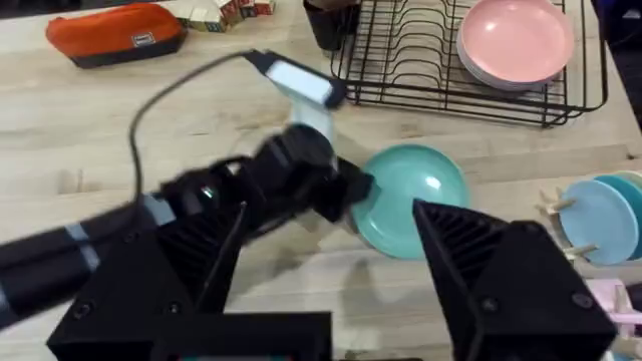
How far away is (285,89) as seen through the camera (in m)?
0.392

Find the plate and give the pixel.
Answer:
(408,198)

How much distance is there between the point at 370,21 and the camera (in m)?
0.697

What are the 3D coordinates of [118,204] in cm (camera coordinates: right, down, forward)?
(-35.2, 4.9, 62.5)

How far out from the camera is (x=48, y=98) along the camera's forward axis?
0.711 metres

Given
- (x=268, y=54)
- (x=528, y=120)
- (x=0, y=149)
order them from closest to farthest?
(x=268, y=54), (x=528, y=120), (x=0, y=149)

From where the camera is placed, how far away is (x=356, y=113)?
644 mm

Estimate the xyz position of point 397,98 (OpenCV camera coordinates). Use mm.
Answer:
(127, -135, 646)

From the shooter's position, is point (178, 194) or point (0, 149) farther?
point (0, 149)

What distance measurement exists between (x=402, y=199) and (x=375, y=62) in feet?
0.869

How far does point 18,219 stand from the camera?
63.1 centimetres

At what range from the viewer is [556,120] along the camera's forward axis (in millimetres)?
588

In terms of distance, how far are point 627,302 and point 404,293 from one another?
0.259 meters

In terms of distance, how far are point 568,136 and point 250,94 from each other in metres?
0.548

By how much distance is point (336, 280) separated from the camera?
557 millimetres

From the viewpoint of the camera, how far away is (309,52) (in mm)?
695

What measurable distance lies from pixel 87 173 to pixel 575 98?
2.801ft

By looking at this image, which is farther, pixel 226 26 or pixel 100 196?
pixel 226 26
